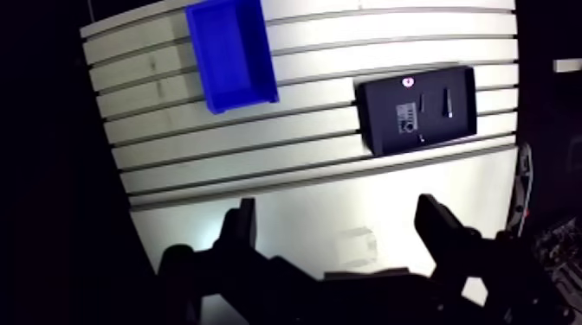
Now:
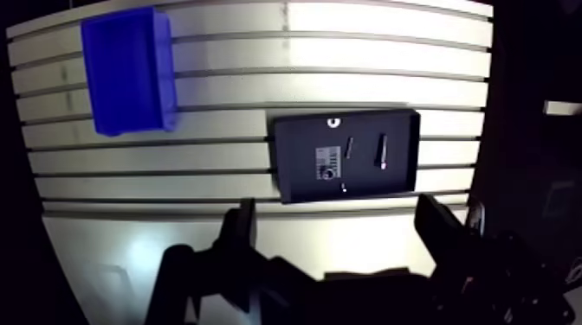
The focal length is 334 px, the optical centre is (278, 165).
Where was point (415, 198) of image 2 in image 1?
[475, 142]
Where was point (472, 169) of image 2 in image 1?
[515, 113]
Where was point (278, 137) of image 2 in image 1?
[369, 97]
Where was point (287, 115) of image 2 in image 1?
[370, 80]
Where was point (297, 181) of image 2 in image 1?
[386, 136]
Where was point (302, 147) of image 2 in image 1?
[385, 106]
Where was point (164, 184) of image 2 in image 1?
[264, 157]
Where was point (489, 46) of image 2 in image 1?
[513, 8]
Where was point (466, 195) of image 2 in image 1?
[514, 136]
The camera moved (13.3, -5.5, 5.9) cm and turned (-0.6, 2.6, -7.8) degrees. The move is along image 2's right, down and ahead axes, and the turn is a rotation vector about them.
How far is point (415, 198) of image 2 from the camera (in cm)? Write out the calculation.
Match in image 1: (475, 142)
Lens distortion: too large to triangulate
Estimated depth ≈ 52.8 cm
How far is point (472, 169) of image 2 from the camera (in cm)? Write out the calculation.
Match in image 1: (515, 113)
Lens distortion: too large to triangulate
Estimated depth ≈ 51.0 cm
